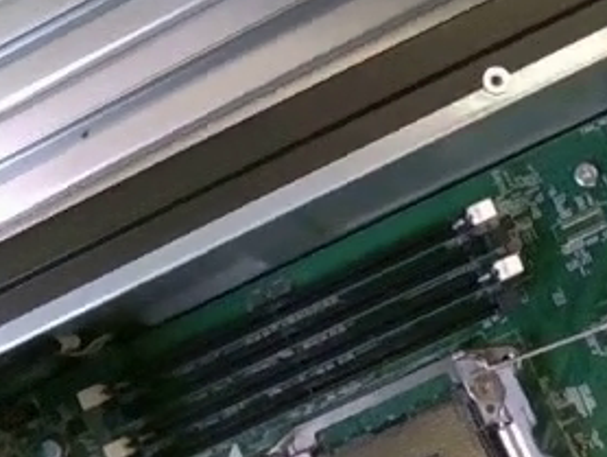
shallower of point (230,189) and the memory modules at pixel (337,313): Point (230,189).
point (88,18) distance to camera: 35.6 centimeters.
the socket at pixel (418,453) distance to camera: 29.1 centimeters.
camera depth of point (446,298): 29.8 centimeters.
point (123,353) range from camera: 31.5 centimeters.
